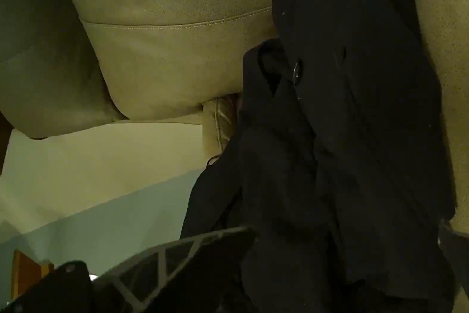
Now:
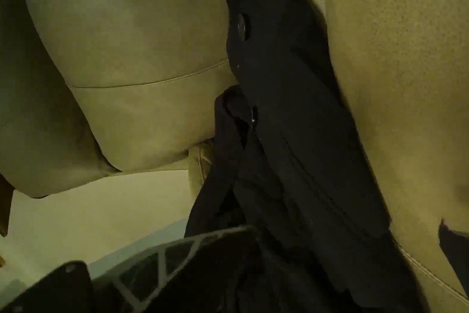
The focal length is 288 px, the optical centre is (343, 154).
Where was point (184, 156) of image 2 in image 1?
[198, 110]
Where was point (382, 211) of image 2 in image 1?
[451, 195]
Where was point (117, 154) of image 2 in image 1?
[126, 100]
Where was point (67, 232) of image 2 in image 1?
[64, 176]
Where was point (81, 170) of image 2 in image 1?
[85, 114]
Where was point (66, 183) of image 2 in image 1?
[68, 126]
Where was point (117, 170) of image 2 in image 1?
[125, 117]
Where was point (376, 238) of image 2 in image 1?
[436, 224]
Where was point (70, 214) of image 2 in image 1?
[68, 159]
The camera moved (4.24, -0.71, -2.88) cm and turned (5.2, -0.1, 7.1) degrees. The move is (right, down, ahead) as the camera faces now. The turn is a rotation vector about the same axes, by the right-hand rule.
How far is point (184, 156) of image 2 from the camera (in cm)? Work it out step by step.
In image 1: (198, 110)
Lens distortion: too large to triangulate
Depth by eye ≈ 58.9 cm
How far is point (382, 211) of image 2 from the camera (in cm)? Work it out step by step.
In image 1: (451, 195)
Lens distortion: small
Without the rotation = (451, 195) rotated by (-5.2, 0.1, -7.1) degrees = (459, 208)
Parallax in x = 459 - 382 = 77 px
Pixels from centre = 459 - 343 = 116 px
Depth = (focal length * move right - pixels from centre * move ahead) / parallax = (288 * 4.24 - 116 * (-2.88)) / 77 = (1221.12 - (-334.08)) / 77 = 1555.2 / 77 = 20.2 cm
